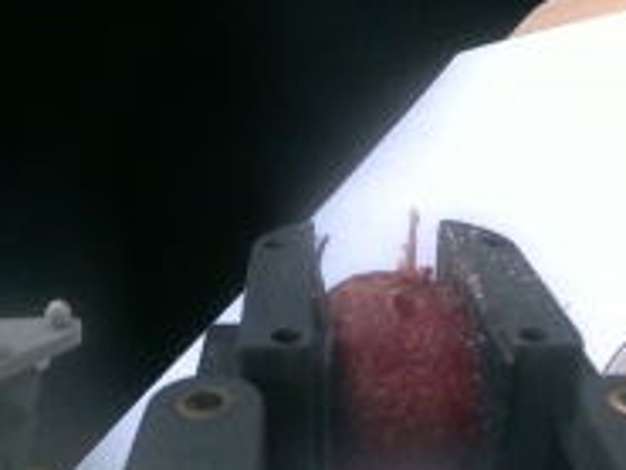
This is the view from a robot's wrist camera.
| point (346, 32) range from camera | 140 centimetres |
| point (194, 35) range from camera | 127 centimetres |
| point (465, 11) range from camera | 151 centimetres |
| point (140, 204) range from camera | 123 centimetres |
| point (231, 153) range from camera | 131 centimetres |
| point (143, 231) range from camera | 124 centimetres |
